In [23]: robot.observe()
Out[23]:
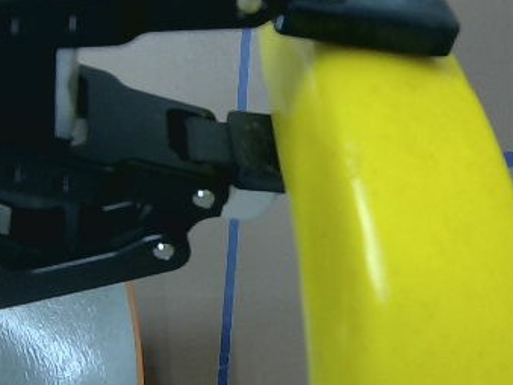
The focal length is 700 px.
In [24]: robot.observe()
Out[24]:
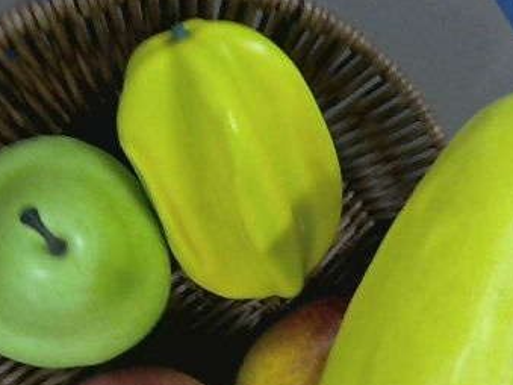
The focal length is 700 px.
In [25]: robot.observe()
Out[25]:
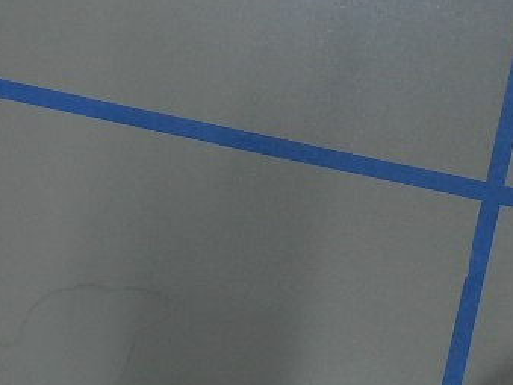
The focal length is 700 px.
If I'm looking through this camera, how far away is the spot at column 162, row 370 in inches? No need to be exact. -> I'd estimate 15 inches.
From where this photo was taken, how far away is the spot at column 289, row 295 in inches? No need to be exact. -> The spot at column 289, row 295 sits about 14 inches away.
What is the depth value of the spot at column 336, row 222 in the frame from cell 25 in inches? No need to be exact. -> Its depth is about 15 inches.
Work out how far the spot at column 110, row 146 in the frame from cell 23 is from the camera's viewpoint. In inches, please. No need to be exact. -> It's about 7 inches away.
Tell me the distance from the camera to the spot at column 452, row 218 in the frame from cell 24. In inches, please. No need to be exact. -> Its depth is about 7 inches.
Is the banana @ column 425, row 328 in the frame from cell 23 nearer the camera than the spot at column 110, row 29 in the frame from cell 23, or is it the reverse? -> The banana @ column 425, row 328 in the frame from cell 23 is nearer the lens.
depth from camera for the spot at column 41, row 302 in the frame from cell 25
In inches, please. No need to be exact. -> Approximately 15 inches.
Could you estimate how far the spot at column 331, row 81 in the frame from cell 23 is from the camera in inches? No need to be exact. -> 6 inches.
